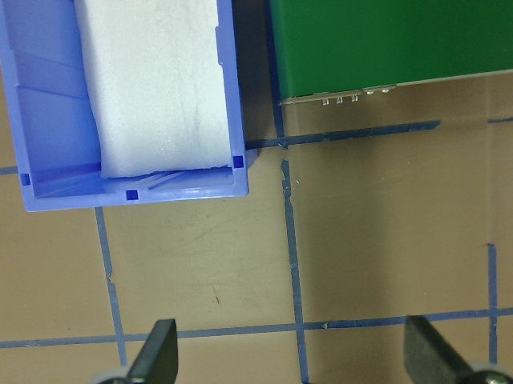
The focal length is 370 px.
how much further forward from the gripper tips to the blue bin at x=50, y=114
Report lengths in meters. Number only. Answer: 0.210
From the hand camera, give the blue bin's vertical offset from the gripper centerline. Report lengths in meters. Number only. Positive means down. Answer: -0.111
In which lateral direction, left or right, does the blue bin sit relative to the gripper? Answer: left
